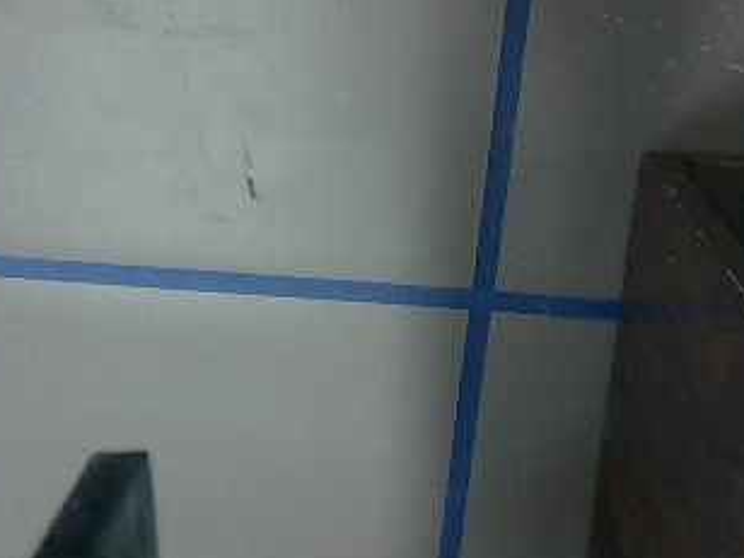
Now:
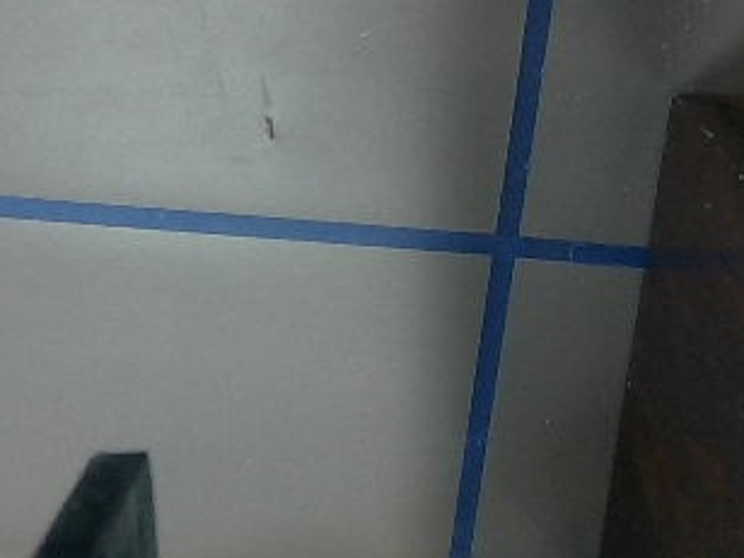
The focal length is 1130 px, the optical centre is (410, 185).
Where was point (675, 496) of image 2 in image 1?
[647, 546]
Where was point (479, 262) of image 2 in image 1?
[457, 316]
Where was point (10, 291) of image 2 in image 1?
[0, 348]
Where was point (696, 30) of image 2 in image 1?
[662, 91]
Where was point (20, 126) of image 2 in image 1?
[10, 189]
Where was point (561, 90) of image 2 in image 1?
[532, 150]
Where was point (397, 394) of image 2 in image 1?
[378, 448]
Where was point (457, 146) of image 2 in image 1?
[433, 204]
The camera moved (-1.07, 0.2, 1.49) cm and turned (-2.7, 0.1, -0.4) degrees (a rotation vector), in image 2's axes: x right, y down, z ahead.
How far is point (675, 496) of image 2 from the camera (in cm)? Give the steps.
In image 1: (647, 546)
Lens distortion: small
With the camera's turn undone = (647, 546) rotated by (2.7, -0.1, 0.4) degrees = (639, 490)
Disparity in x = 639 - 675 = -36 px
Pixels from centre = 639 - 410 = 229 px
Depth = (focal length * move right - pixels from centre * move ahead) / disparity = (1130 * (-1.07) - 229 * 1.49) / (-36) = (-1209.1 - 341.21) / (-36) = -1550.31 / (-36) = 43.1 cm
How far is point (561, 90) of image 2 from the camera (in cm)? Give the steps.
In image 1: (532, 150)
Lens distortion: small
With the camera's turn undone = (532, 150) rotated by (2.7, -0.1, 0.4) degrees = (531, 97)
Disparity in x = 531 - 561 = -30 px
Pixels from centre = 531 - 410 = 121 px
Depth = (focal length * move right - pixels from centre * move ahead) / disparity = (1130 * (-1.07) - 121 * 1.49) / (-30) = (-1209.1 - 180.29) / (-30) = -1389.39 / (-30) = 46.3 cm
